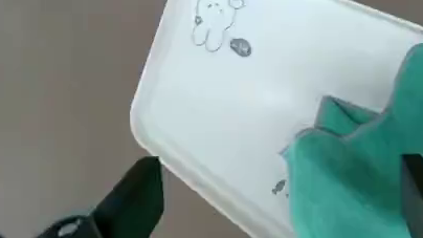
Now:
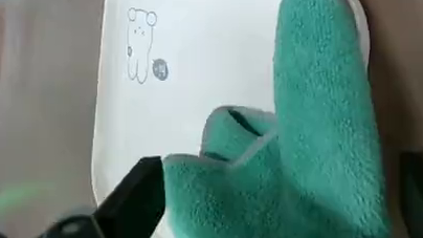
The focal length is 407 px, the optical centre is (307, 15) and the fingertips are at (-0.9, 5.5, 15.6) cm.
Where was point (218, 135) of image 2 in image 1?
[328, 117]
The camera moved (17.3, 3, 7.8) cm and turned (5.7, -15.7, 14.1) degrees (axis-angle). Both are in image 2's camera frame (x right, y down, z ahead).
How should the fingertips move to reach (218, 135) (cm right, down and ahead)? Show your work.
In image 1: (328, 117)
Lens distortion: small
With the camera's turn undone = (328, 117) rotated by (-5.7, 15.7, -14.1) degrees = (479, 146)
Disparity in x = 479 - 218 = 261 px
Pixels from centre = 479 - 307 = 172 px
Depth = (focal length * move right - pixels from centre * move ahead) / disparity = (407 * 17.3 - 172 * 7.8) / 261 = (7041.1 - 1341.6) / 261 = 5699.5 / 261 = 21.8 cm
Right of the camera = (x - centre x) * depth / focal length = (218 - 307) * 21.8 / 407 = -4.8 cm
Down from the camera = (y - centre y) * depth / focal length = (135 - 15) * 21.8 / 407 = 6.4 cm
Offset = (right, down, depth) - fingertips = (-4.8, 6.4, 21.8) - (-0.9, 5.5, 15.6) = (-3.9, 0.9, 6.2) cm
If I closed now, would that point be between the fingertips? no
